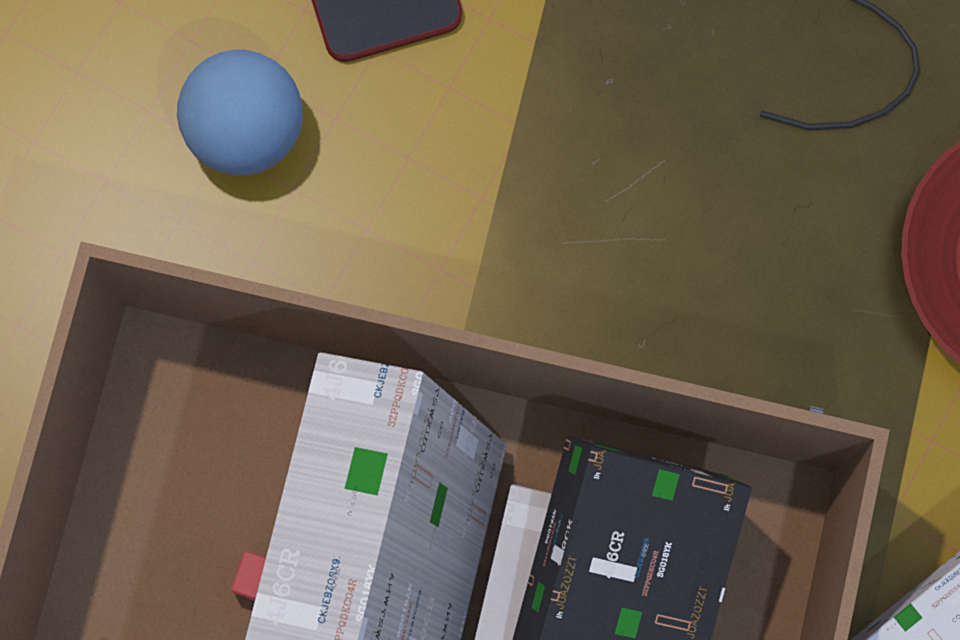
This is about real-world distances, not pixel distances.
distance from the point at (921, 228) to the point at (480, 518) is roughly 28 cm
Along the camera's viewing axis, the ball seen at (239, 112) is 115 cm out.
A string stretched from the ball seen at (239, 112) to the point at (834, 411) would measure 35 cm.
Measured point to point, the point at (644, 490) and the point at (771, 601) are 13 cm apart.
